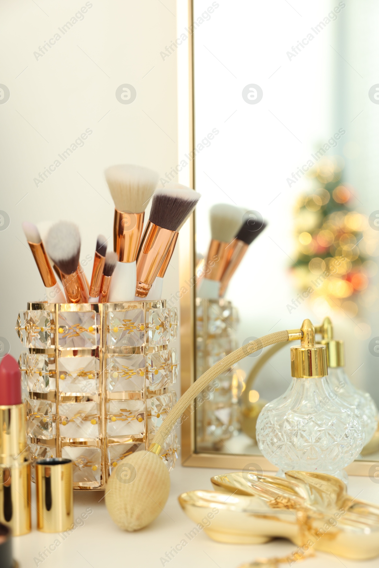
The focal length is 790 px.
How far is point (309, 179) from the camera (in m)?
0.599
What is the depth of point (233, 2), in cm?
61.0
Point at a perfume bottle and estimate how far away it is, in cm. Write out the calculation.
Position in the image: (309, 418)
Endpoints: (304, 320), (313, 470)
Span in pixels = √((313 - 304)² + (470 - 320)²) = 150 px
True span ≈ 9.7 cm
Distance = focal length × true span / span in pixels = 790 × 9.7 / 150 = 51.1 cm
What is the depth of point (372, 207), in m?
0.590
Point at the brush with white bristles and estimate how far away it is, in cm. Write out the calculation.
Position in the image: (128, 222)
Endpoints: (121, 301), (133, 166)
Span in pixels = √((133 - 121)² + (301 - 166)²) = 136 px
True span ≈ 8.7 cm
Distance = focal length × true span / span in pixels = 790 × 8.7 / 136 = 50.5 cm
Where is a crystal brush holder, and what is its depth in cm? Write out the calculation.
Position in the image: (96, 382)
Endpoints: (81, 487), (108, 303)
Span in pixels = √((108 - 81)² + (487 - 303)²) = 186 px
True span ≈ 11.8 cm
Distance = focal length × true span / span in pixels = 790 × 11.8 / 186 = 50.1 cm
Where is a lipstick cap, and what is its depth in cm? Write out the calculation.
Position in the image: (54, 494)
Endpoints: (54, 458), (55, 531)
Span in pixels = √((55 - 54)² + (531 - 458)²) = 73 px
True span ≈ 4.3 cm
Distance = focal length × true span / span in pixels = 790 × 4.3 / 73 = 46.5 cm
